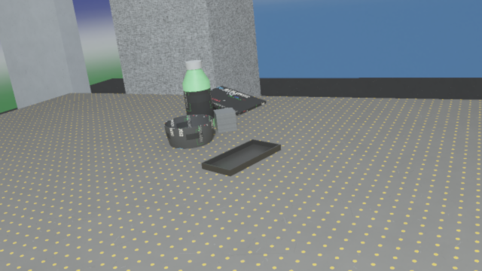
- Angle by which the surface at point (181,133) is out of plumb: 4 degrees
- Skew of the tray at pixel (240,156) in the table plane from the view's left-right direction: 49 degrees
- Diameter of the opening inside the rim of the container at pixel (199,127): 84 mm
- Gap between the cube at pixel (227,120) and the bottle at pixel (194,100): 9 mm
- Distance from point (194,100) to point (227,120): 75 mm
